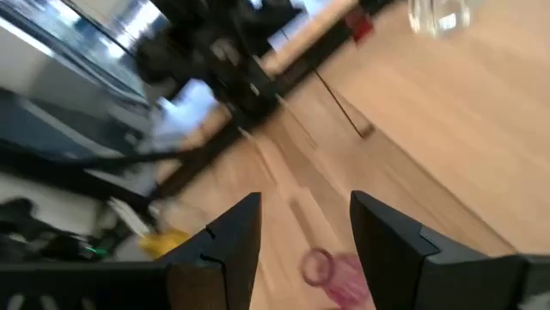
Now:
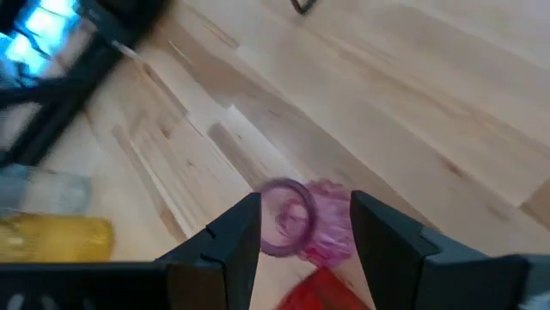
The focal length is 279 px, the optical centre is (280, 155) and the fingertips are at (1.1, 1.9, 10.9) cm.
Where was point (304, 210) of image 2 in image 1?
[329, 266]
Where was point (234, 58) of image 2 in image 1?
[313, 157]
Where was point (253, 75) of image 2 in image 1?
[324, 171]
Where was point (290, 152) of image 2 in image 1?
[338, 230]
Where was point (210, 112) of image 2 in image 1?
[291, 188]
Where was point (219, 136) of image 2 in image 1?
[295, 206]
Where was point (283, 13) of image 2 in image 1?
[350, 134]
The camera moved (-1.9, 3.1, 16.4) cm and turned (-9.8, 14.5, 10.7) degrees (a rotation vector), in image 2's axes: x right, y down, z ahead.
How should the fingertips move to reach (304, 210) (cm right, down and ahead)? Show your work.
In image 1: (329, 266)
Lens distortion: small
With the camera's turn undone = (329, 266) rotated by (9.8, -14.5, -10.7) degrees = (272, 209)
Disparity in x = 272 − 304 = -32 px
Pixels from centre = 272 − 280 = -8 px
Depth = (focal length × move right − pixels from centre × move ahead) ÷ disparity = (279 × (-1.9) − (-8) × 16.4) ÷ (-32) = (-530.1 − (-131.2)) ÷ (-32) = -398.9 ÷ (-32) = 12.5 cm
Right of the camera = (x − centre x) × depth ÷ focal length = (304 − 280) × 12.5 ÷ 279 = 1.1 cm
Down from the camera = (y − centre y) × depth ÷ focal length = (210 − 155) × 12.5 ÷ 279 = 2.5 cm
Offset = (right, down, depth) − fingertips = (1.1, 2.5, 12.5) − (1.1, 1.9, 10.9) = (0.0, 0.6, 1.6) cm
Between the fingers? maybe
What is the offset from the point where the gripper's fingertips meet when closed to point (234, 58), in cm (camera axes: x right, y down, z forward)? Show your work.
In image 1: (313, 157)
Lens distortion: small
With the camera's turn undone = (313, 157) rotated by (9.8, -14.5, -10.7) degrees = (237, 109)
Disparity in y = 109 − 58 = 51 px
Pixels from centre = 109 − 155 = -46 px
Depth = (focal length × move down − pixels from centre × move ahead) ÷ disparity = (279 × 3.1 − (-46) × 16.4) ÷ 51 = (864.9 − (-754.4)) ÷ 51 = 1619.3 ÷ 51 = 31.8 cm
Right of the camera = (x − centre x) × depth ÷ focal length = (234 − 280) × 31.8 ÷ 279 = -5.2 cm
Down from the camera = (y − centre y) × depth ÷ focal length = (58 − 155) × 31.8 ÷ 279 = -11.1 cm
Offset = (right, down, depth) − fingertips = (-5.2, -11.1, 31.8) − (1.1, 1.9, 10.9) = (-6.3, -13.0, 20.9) cm
Between the fingers? no
